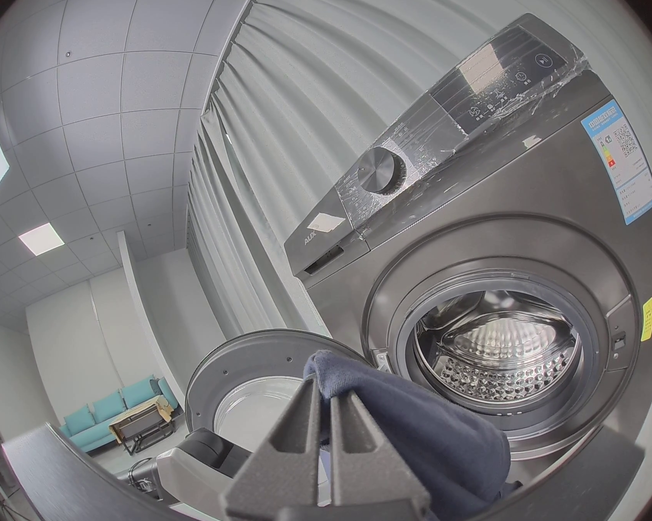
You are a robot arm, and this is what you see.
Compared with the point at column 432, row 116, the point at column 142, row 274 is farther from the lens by 2.79 metres.
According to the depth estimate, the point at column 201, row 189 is 2.01 metres from the camera.
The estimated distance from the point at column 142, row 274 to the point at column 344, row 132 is 4.26 metres.
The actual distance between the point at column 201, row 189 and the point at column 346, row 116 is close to 1.94 metres.
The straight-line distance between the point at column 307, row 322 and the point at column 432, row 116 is 1.35 metres.
